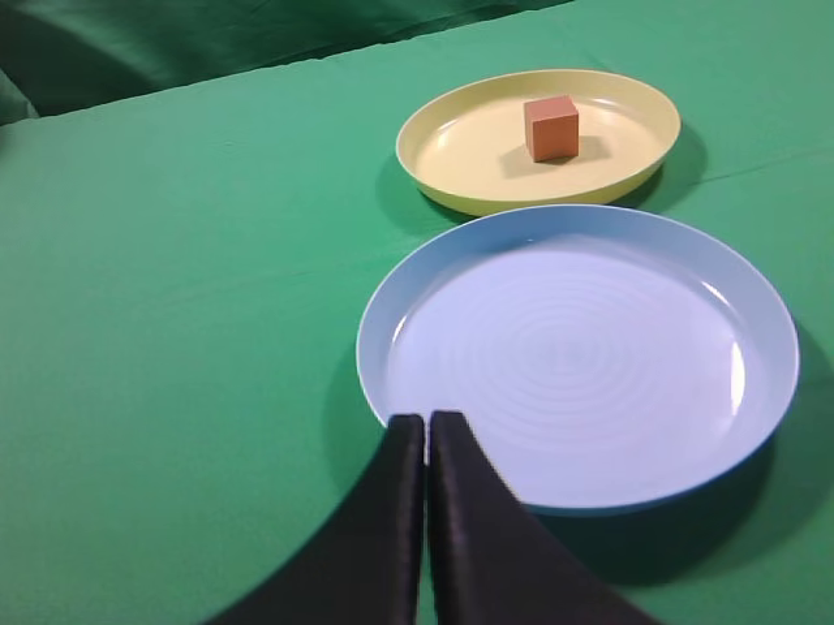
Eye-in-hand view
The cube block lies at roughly 0.451 m from the camera.
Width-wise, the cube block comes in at 0.036 m.
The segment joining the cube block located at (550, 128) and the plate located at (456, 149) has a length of 0.077 m.
